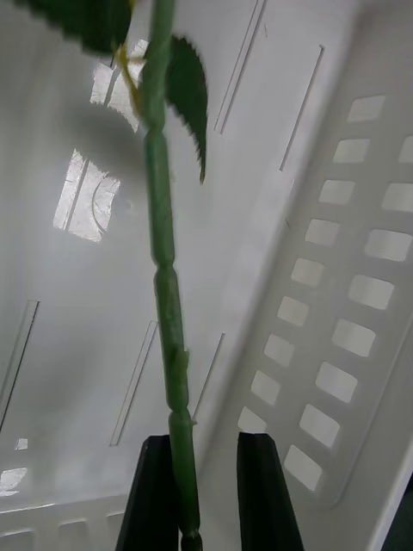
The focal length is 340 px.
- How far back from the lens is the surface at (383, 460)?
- about 150 mm
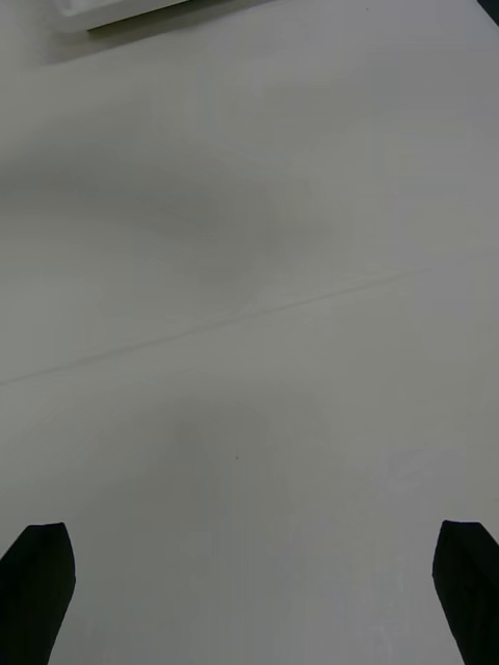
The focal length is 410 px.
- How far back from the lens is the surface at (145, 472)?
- about 315 mm
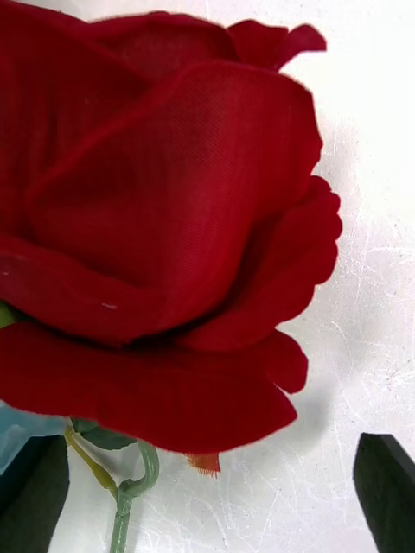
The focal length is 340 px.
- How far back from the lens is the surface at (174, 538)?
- about 135 mm
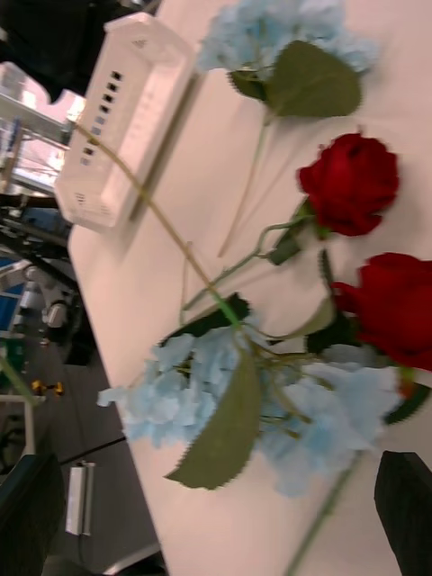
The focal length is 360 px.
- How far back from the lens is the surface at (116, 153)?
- about 847 mm
